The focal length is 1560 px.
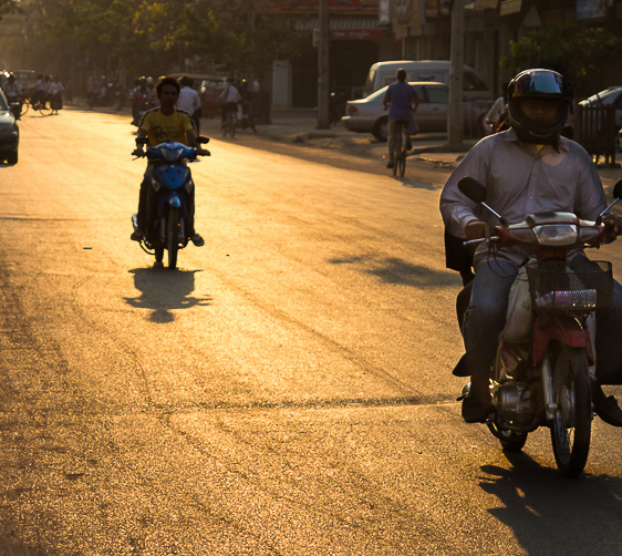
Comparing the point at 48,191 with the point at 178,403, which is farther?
the point at 48,191

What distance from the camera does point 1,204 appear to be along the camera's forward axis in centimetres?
2063

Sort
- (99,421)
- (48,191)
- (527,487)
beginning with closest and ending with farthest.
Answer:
1. (527,487)
2. (99,421)
3. (48,191)

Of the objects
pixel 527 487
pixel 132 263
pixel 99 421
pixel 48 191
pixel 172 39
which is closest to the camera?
pixel 527 487

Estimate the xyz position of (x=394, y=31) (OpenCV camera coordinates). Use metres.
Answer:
(3.29, -9.75, 61.36)

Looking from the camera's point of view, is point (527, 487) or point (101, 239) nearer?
point (527, 487)

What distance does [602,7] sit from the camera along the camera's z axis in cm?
3727

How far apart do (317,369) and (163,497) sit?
2.82 meters

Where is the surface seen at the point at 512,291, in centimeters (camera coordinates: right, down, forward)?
(83, 6, 645)

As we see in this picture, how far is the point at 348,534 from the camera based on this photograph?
18.8 feet

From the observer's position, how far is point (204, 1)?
68143 millimetres

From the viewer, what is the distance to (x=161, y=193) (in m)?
14.2

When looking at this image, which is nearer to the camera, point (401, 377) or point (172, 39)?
point (401, 377)

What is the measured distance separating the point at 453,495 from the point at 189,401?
227 centimetres

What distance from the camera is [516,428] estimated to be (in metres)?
6.72

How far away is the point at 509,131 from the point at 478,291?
0.78 m

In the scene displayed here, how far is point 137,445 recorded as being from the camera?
7.22 metres

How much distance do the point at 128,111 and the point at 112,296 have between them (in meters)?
65.5

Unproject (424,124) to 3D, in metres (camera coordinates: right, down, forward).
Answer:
(2.96, -4.00, 40.61)

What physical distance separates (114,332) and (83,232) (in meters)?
6.82

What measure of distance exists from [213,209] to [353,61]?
51219 millimetres

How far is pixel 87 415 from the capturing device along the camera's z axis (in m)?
7.87

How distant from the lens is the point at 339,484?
21.1 feet
